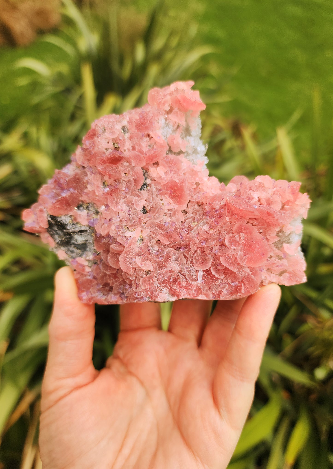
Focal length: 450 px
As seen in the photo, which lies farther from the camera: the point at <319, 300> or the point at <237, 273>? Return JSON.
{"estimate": "point at <319, 300>"}
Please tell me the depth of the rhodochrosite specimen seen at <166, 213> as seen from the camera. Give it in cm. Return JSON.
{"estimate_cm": 20}
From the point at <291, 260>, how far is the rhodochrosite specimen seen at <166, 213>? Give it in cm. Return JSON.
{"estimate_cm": 6}
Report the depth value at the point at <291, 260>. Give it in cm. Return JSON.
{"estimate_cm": 21}
